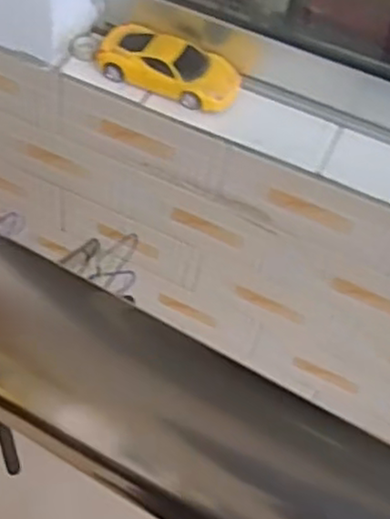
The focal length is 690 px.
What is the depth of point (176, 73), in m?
0.91
